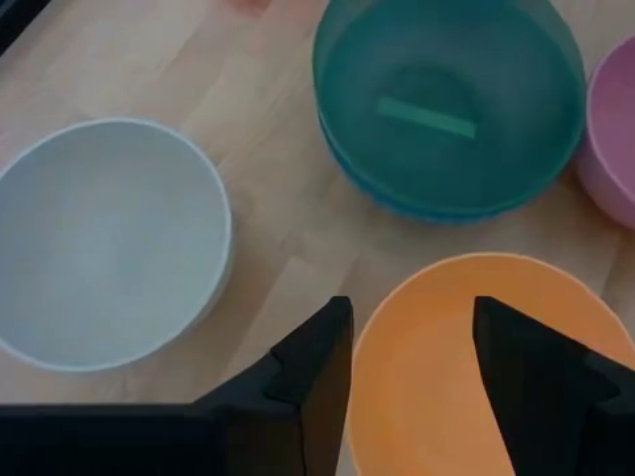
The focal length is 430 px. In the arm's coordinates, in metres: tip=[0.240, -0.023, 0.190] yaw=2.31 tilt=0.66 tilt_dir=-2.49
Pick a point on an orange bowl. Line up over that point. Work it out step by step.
Orange bowl: pixel (417, 364)
Going straight down, the gripper lands at: (379, 353)
Error right in the image: about 0.029 m
Error up in the image: about -0.006 m
Image right, in the arm's axes = (cos(yaw), sin(yaw)) = (cos(2.31), sin(2.31)) = (-0.674, 0.739)
Image up, in the arm's axes = (-sin(yaw), cos(yaw)) = (-0.739, -0.674)
Move = error right * image right + error up * image up = 0.029 * (-0.674, 0.739) + (-0.006) * (-0.739, -0.674) = (-0.015, 0.025) m
Goal = tip + move = (0.240, -0.023) + (-0.015, 0.025) = (0.225, 0.002) m
Length of the move = sqrt((-0.015)^2 + 0.025^2) = 0.029 m
Lined up before moving (within 0.02 m)? 0.029 >= 0.02, so no
